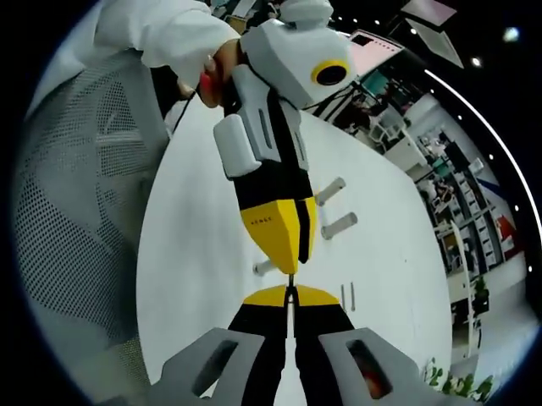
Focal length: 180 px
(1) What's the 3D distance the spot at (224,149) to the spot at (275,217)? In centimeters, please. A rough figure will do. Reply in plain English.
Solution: The spot at (224,149) and the spot at (275,217) are 5 centimeters apart.
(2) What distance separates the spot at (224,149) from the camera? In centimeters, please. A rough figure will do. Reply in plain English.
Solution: The distance from the camera to the spot at (224,149) is 9 centimeters.
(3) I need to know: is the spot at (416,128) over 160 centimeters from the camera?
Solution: Yes.
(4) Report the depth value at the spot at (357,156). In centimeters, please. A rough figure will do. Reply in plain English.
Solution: In this image, the depth of the spot at (357,156) is roughly 55 centimeters.
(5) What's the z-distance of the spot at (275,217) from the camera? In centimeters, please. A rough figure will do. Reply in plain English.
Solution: Along the camera's viewing axis, the spot at (275,217) is 9 centimeters out.
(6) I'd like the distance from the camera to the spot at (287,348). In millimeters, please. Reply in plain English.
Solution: The spot at (287,348) appears at a camera distance of 174 millimeters.
